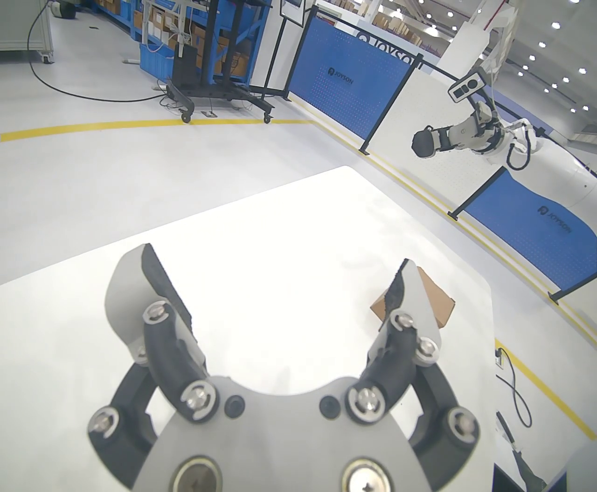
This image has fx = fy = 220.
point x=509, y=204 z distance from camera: 234 cm.
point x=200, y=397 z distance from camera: 6 cm.
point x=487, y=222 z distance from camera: 256 cm.
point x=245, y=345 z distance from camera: 26 cm.
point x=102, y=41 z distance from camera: 248 cm.
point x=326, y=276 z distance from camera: 40 cm.
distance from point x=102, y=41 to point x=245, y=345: 417 cm.
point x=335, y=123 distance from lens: 317 cm.
